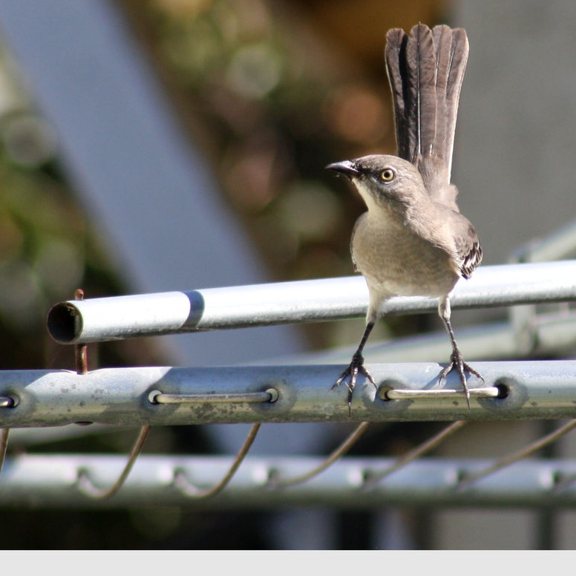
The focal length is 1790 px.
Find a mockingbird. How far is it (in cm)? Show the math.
Location: (415, 189)
Edges: (349, 409), (426, 27)
Apparent size = sqrt((426 - 349)**2 + (409 - 27)**2) = 390 px
Actual size ~ 24.6 cm
Distance from the camera = focal length * actual size / apparent size = 1790 * 24.6 / 390 = 112.9 cm
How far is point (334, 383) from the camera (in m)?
1.055
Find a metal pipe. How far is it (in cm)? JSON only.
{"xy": [121, 400], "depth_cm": 104.3}
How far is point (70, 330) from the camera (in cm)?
99.9
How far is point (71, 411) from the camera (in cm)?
104.3
